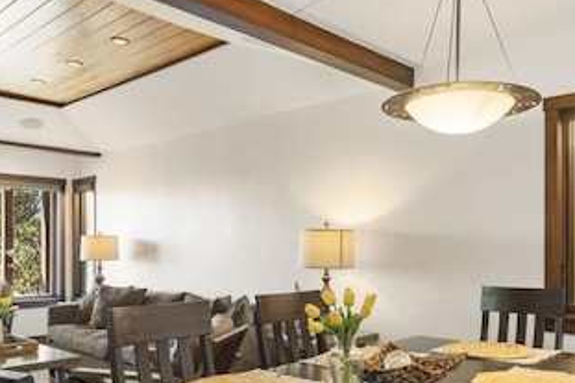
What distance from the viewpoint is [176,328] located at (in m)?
2.07

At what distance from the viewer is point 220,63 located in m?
4.63

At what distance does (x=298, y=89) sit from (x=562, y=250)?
2381mm

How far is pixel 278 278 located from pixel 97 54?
233 cm

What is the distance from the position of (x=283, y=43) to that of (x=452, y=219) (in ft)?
5.12

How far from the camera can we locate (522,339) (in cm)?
255

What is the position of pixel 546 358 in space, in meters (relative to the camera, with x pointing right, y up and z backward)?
(1.10, -0.71, -2.22)

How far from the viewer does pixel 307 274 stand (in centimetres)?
460

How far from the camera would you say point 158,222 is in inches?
246

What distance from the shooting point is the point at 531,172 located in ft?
10.8

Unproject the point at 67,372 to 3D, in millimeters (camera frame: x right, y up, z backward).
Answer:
(-1612, -1347, -4067)

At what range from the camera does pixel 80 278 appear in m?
7.38

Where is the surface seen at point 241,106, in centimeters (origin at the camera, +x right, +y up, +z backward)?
(-40, 73, -509)

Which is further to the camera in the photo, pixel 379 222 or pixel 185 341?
pixel 379 222

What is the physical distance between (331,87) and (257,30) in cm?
150

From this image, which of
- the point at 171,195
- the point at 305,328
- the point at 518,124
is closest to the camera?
the point at 305,328

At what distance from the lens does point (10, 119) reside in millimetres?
6358

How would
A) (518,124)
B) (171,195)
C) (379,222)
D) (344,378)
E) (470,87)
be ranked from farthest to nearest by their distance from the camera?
(171,195)
(379,222)
(518,124)
(470,87)
(344,378)

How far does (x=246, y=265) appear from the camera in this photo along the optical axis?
5.15 metres

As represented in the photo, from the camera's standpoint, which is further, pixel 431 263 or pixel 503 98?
pixel 431 263

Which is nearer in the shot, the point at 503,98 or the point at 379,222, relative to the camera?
the point at 503,98

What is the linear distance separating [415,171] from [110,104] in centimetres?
349

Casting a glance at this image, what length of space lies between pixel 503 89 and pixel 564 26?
1.56 m
